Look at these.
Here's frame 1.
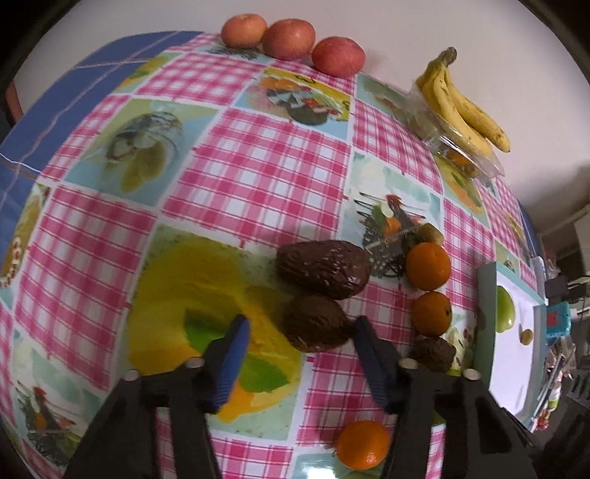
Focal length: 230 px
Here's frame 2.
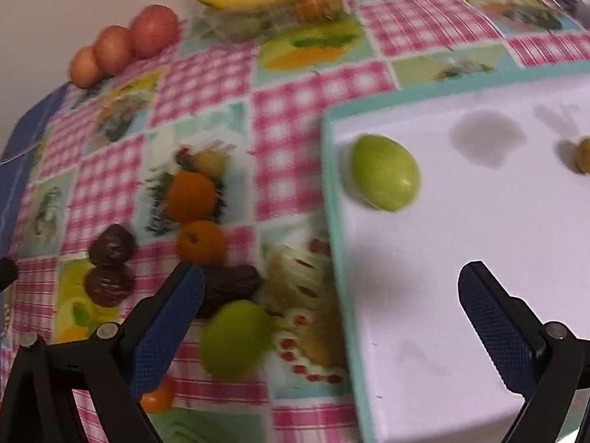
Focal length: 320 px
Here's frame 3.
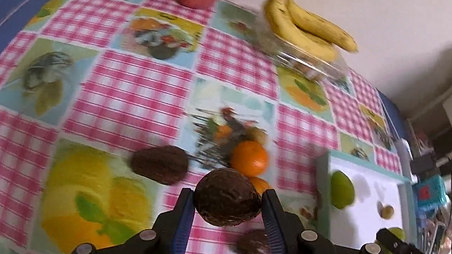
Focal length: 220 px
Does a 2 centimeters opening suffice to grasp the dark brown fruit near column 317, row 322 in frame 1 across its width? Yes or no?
No
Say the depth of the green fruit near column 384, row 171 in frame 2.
17.6 centimeters
